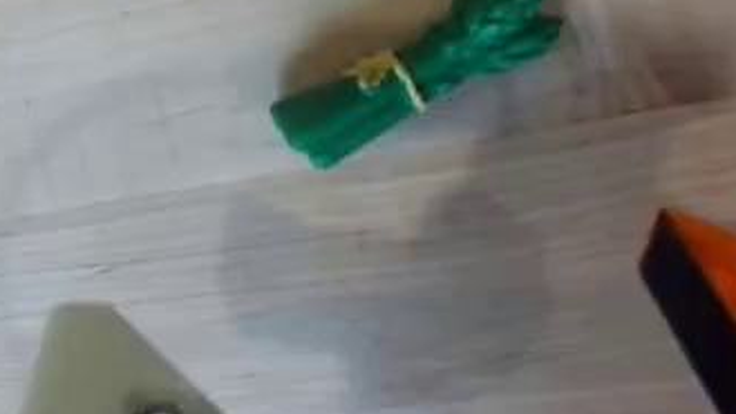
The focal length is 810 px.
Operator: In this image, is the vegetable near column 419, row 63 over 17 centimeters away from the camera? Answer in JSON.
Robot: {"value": true}
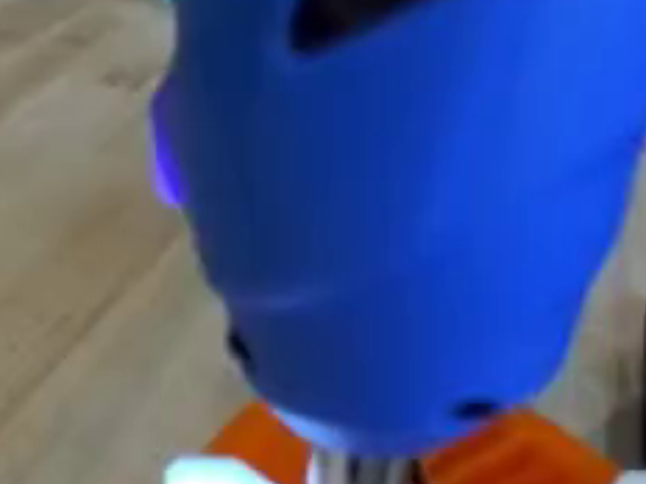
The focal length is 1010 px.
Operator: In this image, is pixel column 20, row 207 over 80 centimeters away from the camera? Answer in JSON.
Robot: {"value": false}
